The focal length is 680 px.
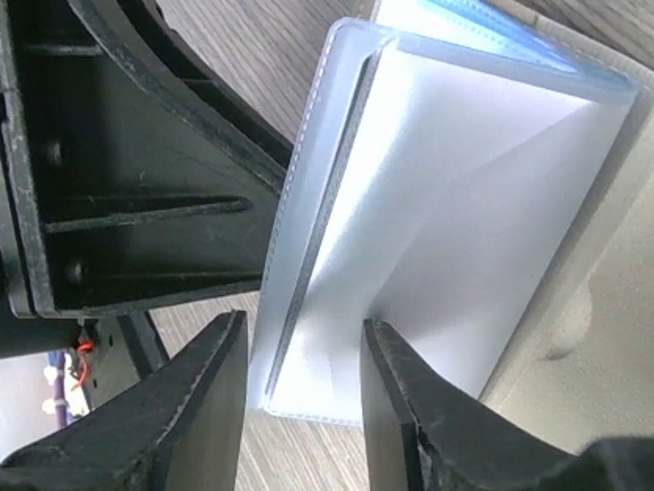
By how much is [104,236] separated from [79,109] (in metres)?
0.032

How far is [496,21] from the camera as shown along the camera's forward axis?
0.162 metres

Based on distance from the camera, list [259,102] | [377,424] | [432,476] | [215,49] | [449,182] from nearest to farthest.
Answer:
[432,476] < [377,424] < [449,182] < [259,102] < [215,49]

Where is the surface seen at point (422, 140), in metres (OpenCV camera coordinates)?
(0.018, -0.020, 0.129)

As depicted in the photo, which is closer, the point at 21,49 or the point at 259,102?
the point at 21,49

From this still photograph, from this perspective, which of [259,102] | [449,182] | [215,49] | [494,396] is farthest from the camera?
[215,49]

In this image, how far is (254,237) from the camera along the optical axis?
0.566 feet

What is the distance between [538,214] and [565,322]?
30mm

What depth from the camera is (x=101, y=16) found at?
0.137 meters

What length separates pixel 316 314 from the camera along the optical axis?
5.70 inches

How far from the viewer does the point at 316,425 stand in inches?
9.32

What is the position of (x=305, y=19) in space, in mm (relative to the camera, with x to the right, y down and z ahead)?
(-7, -74, 224)

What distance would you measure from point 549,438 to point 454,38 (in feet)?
0.323

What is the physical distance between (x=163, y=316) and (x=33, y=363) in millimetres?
234

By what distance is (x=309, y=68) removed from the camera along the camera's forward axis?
22.4 cm

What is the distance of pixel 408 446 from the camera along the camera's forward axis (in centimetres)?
7.8

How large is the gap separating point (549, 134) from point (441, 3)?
58 mm

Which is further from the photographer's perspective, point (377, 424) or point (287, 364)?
point (287, 364)

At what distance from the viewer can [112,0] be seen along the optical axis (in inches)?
5.70

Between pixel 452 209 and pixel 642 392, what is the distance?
57 mm

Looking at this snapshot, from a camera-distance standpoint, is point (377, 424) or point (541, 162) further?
point (541, 162)

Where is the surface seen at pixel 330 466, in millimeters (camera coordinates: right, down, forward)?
(1, 76, 232)

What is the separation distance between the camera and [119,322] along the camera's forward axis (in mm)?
350
